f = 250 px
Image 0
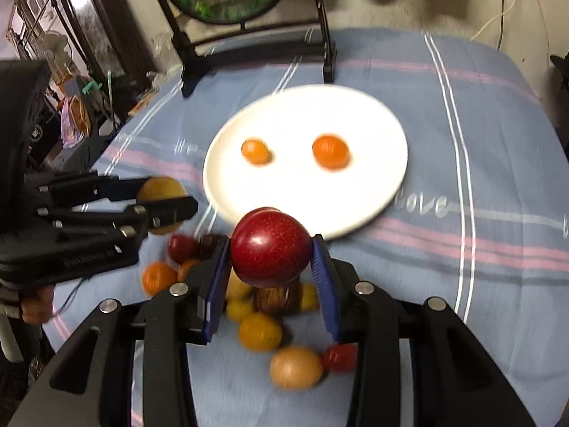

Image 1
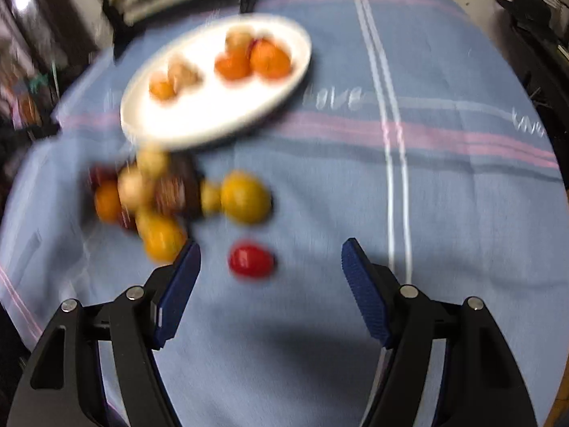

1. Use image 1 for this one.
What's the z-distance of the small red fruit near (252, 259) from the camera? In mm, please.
163 mm
